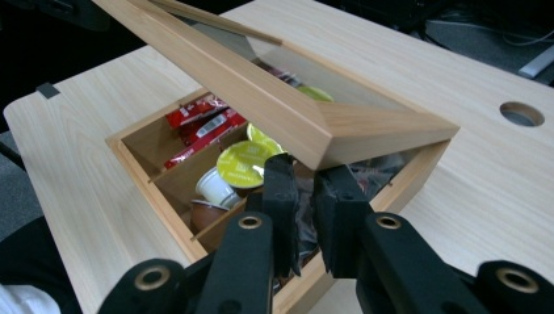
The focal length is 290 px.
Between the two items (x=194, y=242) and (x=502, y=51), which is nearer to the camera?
(x=194, y=242)

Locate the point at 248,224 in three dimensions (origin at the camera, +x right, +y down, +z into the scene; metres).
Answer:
(-0.007, 0.016, 0.070)

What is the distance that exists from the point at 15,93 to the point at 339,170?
105.5 centimetres

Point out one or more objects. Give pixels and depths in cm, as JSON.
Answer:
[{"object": "lid", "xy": [275, 111], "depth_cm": 8.6}]

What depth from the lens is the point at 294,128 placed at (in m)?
0.083

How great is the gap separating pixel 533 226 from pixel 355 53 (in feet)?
1.122

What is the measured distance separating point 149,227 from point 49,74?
2.668 feet

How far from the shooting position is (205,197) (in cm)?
26.3

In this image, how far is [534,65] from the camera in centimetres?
141.8

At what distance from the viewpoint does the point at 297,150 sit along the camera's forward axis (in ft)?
0.274

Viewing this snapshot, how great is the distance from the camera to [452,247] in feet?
0.868

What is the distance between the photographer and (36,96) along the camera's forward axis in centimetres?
45.4

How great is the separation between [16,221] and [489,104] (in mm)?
1558

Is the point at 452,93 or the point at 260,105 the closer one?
the point at 260,105

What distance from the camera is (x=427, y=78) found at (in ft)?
1.415

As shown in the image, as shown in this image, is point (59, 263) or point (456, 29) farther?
point (456, 29)

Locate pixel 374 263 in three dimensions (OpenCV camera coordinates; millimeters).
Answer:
(21, 23, 62)

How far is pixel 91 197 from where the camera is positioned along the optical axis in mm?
322
